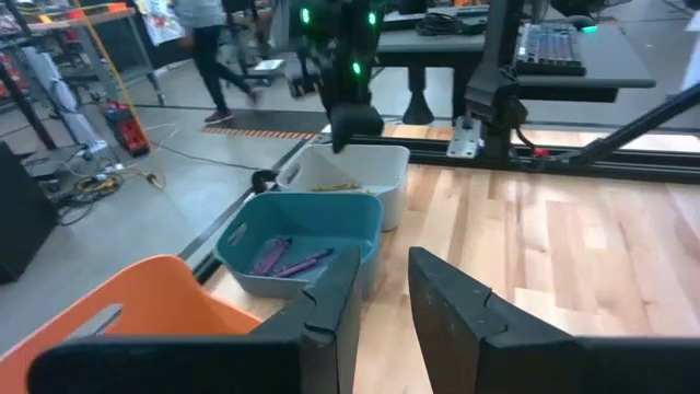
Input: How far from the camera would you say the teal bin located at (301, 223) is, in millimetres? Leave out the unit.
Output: 542
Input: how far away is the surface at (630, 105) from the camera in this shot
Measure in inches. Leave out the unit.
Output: 99.1
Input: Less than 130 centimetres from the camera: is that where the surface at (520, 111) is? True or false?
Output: True.
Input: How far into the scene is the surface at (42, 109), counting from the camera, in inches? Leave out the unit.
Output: 127.3
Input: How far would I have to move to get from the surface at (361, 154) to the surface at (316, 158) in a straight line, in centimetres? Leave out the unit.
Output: 8.5
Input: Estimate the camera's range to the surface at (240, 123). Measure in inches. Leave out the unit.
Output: 129.6
